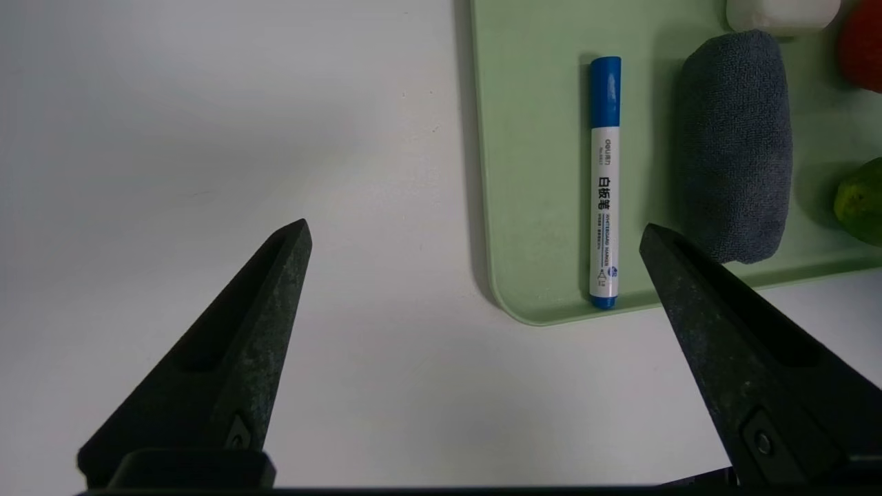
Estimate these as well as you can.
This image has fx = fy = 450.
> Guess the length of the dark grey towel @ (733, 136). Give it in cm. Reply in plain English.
I make the dark grey towel @ (733, 136) about 12.2 cm.
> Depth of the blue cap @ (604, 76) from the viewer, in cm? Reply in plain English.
Maybe 24.5 cm.
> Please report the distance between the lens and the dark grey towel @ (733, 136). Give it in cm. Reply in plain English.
I'd estimate 23.9 cm.
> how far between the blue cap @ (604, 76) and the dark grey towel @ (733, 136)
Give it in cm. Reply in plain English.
roughly 7.6 cm
